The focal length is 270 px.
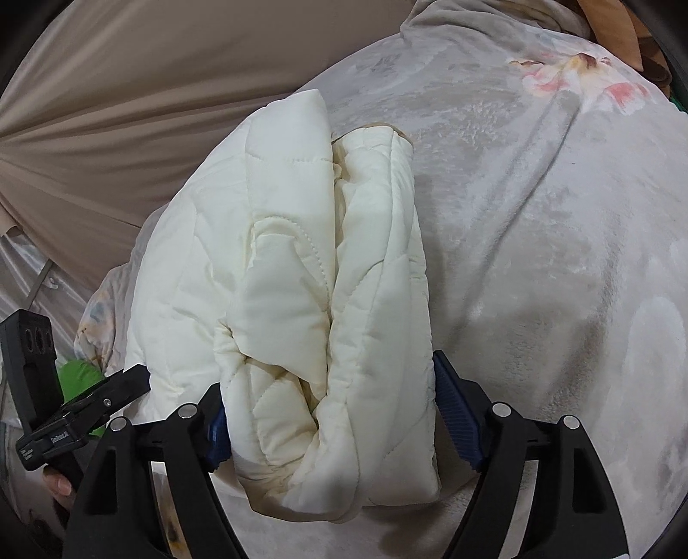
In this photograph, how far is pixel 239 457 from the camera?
7.0 cm

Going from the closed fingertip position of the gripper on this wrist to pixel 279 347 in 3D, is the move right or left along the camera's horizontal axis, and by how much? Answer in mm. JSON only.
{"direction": "left", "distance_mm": 22}

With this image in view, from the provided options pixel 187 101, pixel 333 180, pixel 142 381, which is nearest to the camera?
pixel 333 180

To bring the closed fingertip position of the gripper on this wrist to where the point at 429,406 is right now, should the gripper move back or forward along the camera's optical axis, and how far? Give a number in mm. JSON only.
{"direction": "back", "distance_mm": 35}

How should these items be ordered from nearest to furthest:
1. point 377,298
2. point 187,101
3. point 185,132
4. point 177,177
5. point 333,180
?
point 377,298, point 333,180, point 187,101, point 185,132, point 177,177

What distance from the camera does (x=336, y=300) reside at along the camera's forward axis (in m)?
0.091

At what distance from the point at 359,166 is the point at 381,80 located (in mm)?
339

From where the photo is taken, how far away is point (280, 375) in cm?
8.3

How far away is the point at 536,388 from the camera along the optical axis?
3.67 inches

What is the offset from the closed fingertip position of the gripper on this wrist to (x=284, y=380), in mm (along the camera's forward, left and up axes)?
(-46, 21, 7)

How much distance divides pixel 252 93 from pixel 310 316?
0.593 m

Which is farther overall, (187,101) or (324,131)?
(187,101)

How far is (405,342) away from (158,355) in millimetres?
128

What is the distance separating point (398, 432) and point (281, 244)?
78 mm

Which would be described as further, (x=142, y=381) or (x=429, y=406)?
(x=142, y=381)

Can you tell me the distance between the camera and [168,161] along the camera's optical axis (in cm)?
51.5

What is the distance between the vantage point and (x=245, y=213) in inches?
4.12

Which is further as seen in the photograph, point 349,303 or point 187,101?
point 187,101

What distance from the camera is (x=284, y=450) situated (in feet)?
0.243

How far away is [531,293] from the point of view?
11.4 centimetres

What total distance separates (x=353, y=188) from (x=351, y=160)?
2.1 cm

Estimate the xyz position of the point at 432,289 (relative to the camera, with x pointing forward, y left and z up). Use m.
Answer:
(0.150, -0.051, 0.001)

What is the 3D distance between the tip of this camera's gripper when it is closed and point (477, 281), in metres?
0.084

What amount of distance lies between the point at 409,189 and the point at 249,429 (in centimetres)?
11.2

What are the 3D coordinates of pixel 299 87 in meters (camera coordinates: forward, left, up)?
(0.458, 0.101, 0.449)

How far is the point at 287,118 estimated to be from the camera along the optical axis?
0.117 meters

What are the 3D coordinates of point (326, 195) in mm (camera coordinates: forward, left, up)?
(101, 7, 38)
